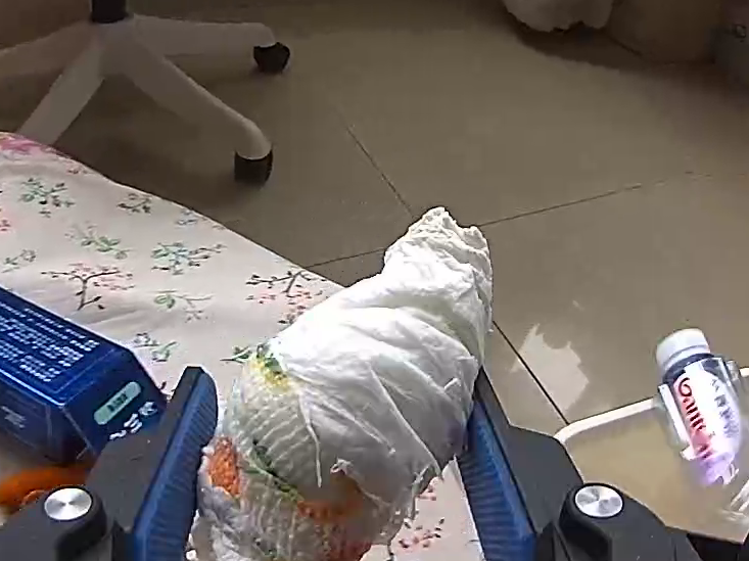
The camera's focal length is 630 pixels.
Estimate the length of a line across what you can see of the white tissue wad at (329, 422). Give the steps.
Real span: about 3.6 cm
Edges: (248, 361), (421, 491)
Span in pixels = sqrt((421 - 248)^2 + (491 - 361)^2) = 216 px
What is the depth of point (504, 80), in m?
1.185
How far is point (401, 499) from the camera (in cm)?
9.5
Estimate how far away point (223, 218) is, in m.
0.792
